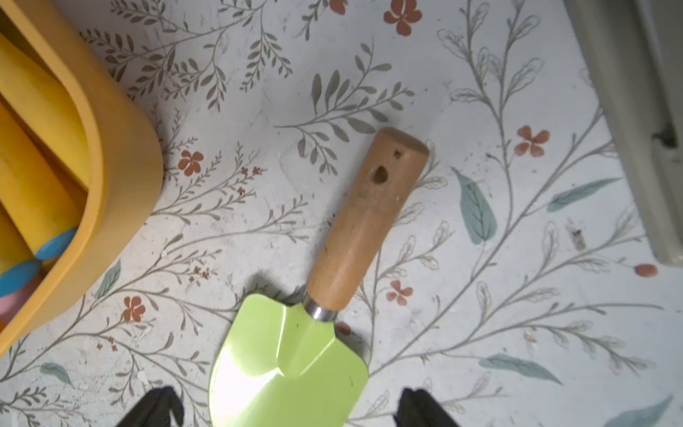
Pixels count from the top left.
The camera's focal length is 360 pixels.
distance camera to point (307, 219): 189 mm
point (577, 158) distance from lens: 174 mm
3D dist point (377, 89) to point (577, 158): 92 mm
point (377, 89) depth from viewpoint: 180 mm
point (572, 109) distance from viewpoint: 171 mm
